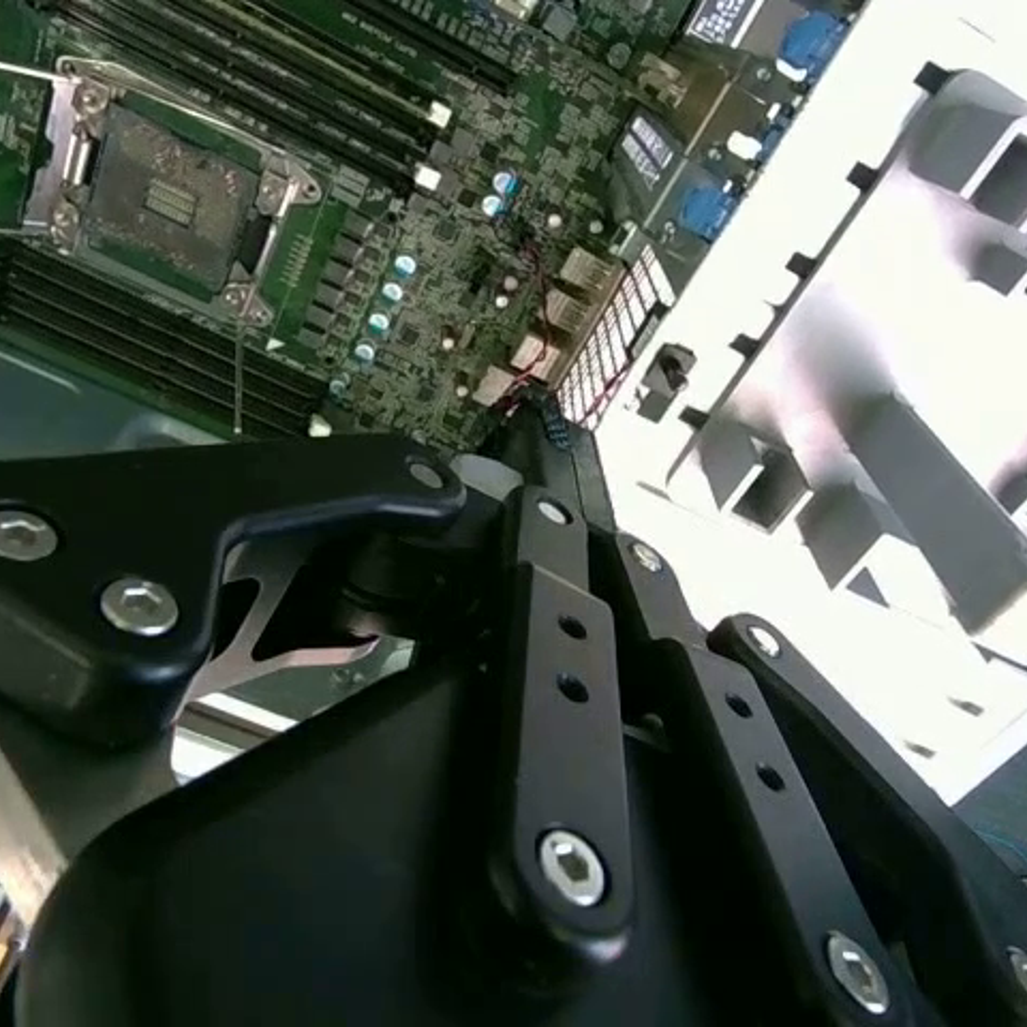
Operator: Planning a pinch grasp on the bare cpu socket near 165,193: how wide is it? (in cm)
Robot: Around 5.8 cm across.
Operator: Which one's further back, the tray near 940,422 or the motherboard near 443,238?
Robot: I'd go with the tray.
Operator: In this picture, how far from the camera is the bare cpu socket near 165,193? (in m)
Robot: I'd estimate 0.324 m.
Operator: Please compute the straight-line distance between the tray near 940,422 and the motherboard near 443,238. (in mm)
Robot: Looks like 238 mm.
